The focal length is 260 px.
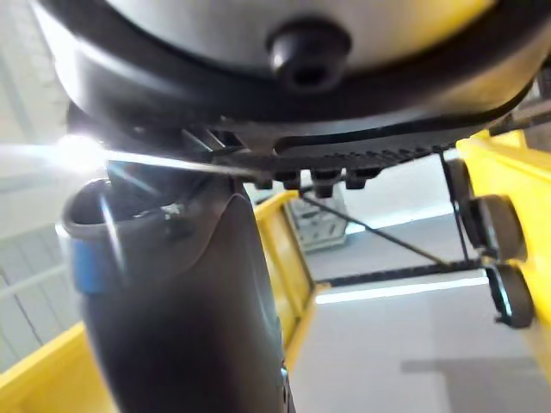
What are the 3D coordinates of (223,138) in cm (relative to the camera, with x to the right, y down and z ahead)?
(-1.5, -1.9, 6.8)

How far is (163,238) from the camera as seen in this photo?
7.0 cm

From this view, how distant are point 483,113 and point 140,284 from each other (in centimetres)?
9.8

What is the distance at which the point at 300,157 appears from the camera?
7.1 centimetres

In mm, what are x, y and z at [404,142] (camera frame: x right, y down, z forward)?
(32, -18, 67)

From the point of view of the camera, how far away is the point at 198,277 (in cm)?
7.6

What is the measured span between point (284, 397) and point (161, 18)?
0.409ft

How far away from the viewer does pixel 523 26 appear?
46 mm

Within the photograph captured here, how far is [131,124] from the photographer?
6.3 cm

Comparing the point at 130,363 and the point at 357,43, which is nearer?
the point at 357,43

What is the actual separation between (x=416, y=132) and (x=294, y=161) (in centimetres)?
3.1

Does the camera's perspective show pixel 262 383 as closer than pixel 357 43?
No

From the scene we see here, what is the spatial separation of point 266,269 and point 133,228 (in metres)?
0.052

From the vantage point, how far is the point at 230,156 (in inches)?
2.83

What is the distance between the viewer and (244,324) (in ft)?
0.279

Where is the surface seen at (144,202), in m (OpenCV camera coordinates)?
(-0.039, -0.002, 0.075)

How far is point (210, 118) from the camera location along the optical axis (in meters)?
0.056

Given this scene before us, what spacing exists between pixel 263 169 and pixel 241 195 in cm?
2.0

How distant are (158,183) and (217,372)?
0.199 ft

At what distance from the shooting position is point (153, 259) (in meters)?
0.071
